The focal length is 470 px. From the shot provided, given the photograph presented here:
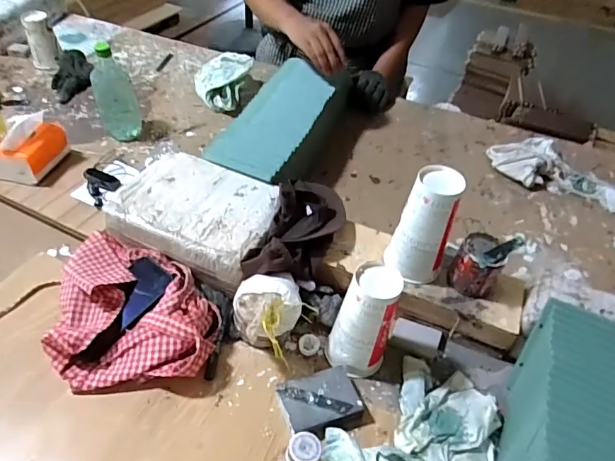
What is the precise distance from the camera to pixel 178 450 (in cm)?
57.0

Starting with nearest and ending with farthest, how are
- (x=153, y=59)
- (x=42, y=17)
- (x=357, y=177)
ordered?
(x=357, y=177), (x=42, y=17), (x=153, y=59)

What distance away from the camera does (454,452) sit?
596 millimetres

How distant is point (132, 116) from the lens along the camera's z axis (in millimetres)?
1042

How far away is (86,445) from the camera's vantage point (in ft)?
1.822

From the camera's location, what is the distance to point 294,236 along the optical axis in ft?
2.405

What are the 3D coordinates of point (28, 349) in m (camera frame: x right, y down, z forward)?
(-0.398, 0.170, 0.650)

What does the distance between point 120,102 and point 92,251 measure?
17.29 inches

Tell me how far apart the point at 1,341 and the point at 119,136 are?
0.538m

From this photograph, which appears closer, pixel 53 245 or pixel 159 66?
pixel 53 245

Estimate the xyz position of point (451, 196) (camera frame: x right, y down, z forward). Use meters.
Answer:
(0.187, -0.045, 0.617)

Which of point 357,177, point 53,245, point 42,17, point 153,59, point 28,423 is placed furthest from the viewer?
point 153,59

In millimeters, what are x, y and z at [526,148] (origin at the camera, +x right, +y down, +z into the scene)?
(500, -188, 1089)

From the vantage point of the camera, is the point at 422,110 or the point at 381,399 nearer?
the point at 381,399

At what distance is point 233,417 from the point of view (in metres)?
0.609

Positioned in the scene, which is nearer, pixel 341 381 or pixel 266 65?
pixel 341 381

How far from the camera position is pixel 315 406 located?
0.605 m

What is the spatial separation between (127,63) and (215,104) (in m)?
0.384

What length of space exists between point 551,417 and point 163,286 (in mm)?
519

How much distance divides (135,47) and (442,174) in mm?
1112

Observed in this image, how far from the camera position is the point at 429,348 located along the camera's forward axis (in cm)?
70.5

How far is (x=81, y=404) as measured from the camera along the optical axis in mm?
592

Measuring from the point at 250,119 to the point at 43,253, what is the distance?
0.477m
